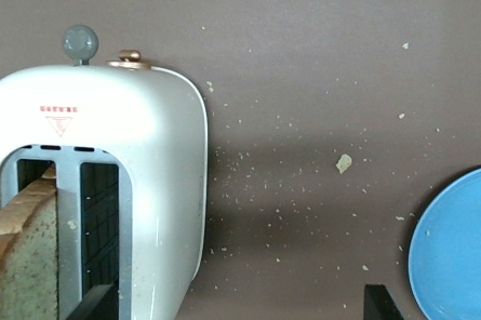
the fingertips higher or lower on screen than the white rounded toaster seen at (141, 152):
lower
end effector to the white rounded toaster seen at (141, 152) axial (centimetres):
10.5
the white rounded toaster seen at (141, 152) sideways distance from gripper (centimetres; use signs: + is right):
-7.1
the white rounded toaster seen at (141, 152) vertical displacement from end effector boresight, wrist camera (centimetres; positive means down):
-4.2
